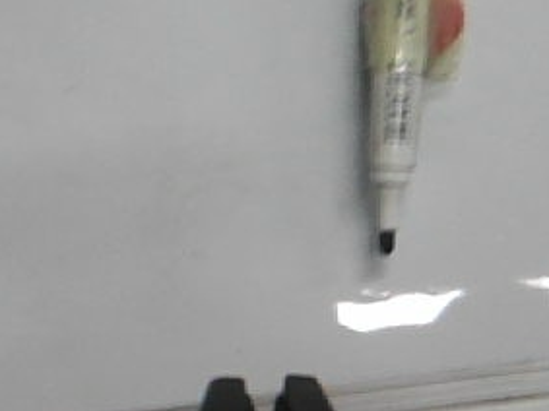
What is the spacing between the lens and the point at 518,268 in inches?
11.60

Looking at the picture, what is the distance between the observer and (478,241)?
0.968 feet

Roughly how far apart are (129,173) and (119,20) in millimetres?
49

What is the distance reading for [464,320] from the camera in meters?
0.294

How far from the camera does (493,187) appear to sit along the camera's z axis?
296 mm

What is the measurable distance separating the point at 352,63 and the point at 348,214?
0.155 feet

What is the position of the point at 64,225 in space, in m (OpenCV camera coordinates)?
(-0.065, 0.006, 0.295)

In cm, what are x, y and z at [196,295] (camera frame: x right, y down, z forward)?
(-2.4, 2.8, 29.4)

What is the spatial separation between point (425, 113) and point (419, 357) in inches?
2.96

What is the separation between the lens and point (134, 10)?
0.299m

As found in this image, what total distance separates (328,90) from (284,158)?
25mm

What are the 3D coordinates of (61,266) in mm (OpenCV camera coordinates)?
(-66, 19, 295)

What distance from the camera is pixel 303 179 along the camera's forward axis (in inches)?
11.65

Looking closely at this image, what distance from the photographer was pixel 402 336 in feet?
0.964

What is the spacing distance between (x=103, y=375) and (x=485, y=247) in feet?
0.404

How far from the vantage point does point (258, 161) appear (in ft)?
0.972

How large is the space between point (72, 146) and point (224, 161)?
4.7 cm

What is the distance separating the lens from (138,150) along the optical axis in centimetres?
29.6
